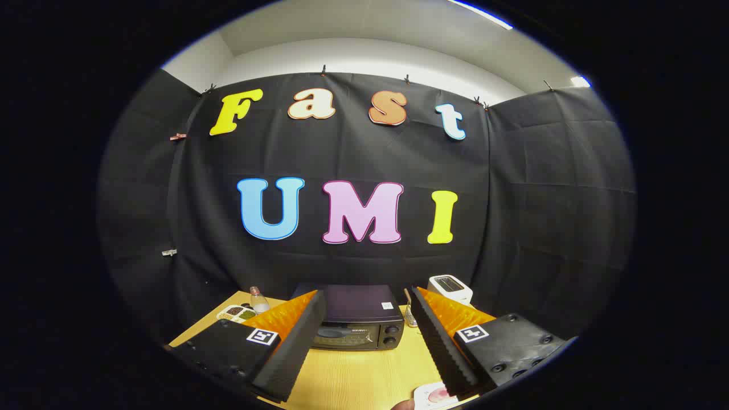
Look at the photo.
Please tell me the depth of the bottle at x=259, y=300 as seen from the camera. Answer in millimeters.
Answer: 469
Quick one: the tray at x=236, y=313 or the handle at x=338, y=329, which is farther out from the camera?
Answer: tray
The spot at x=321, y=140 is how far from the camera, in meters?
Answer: 0.791
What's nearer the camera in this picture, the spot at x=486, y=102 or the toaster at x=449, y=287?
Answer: toaster at x=449, y=287
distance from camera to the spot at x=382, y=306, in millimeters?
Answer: 478
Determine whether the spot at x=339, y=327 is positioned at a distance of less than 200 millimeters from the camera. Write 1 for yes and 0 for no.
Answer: 0
